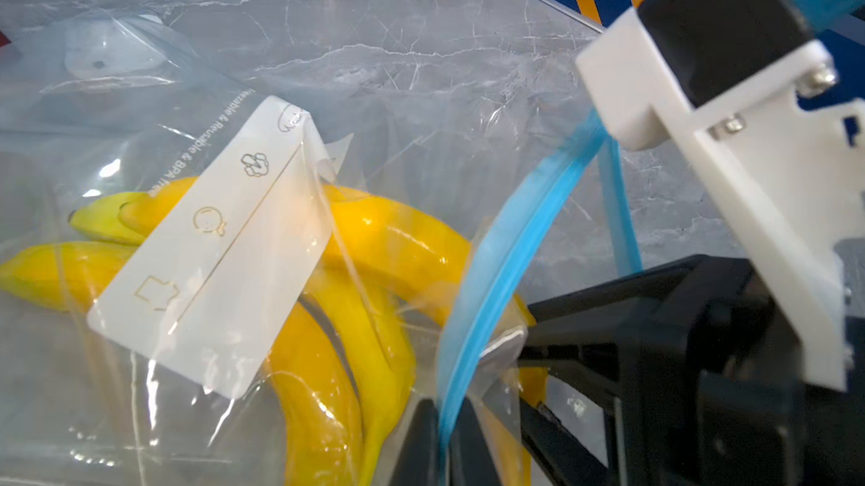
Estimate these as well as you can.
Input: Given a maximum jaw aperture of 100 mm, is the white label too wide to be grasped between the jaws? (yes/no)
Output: no
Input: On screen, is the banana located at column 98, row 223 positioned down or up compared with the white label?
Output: up
